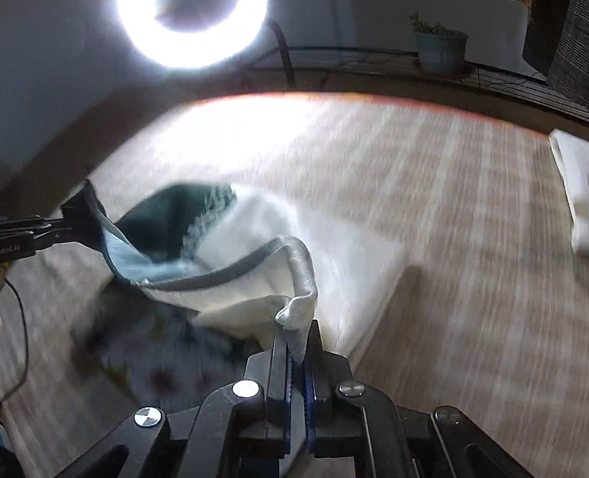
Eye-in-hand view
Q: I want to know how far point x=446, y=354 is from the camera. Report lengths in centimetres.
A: 17.6 centimetres
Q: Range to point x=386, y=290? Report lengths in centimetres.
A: 21.5 centimetres
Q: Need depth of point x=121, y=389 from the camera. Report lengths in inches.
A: 8.1 inches
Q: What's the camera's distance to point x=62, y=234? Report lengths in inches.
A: 6.9 inches
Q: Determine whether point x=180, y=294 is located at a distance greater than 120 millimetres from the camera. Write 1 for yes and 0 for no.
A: 1
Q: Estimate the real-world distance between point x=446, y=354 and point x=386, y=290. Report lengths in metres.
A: 0.064 metres
